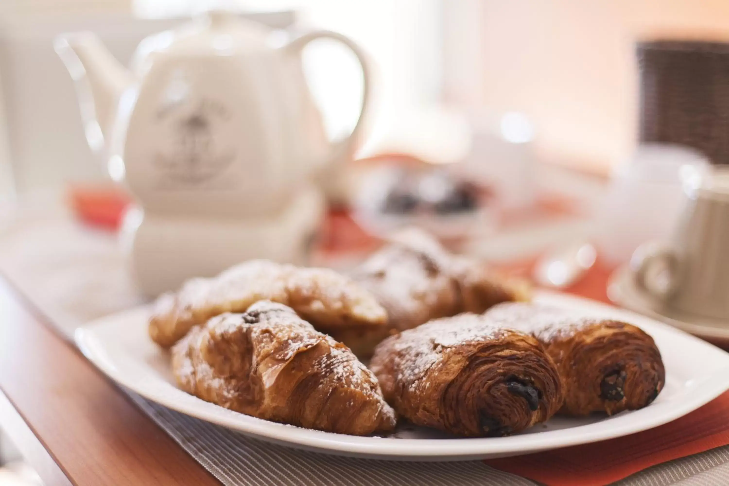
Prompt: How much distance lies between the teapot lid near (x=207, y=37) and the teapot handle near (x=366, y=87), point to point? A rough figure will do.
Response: around 11 centimeters

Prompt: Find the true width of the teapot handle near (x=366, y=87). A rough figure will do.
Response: around 6 centimeters

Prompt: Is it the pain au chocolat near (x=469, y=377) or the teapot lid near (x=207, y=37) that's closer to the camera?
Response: the pain au chocolat

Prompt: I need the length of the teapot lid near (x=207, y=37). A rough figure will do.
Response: around 9 centimeters

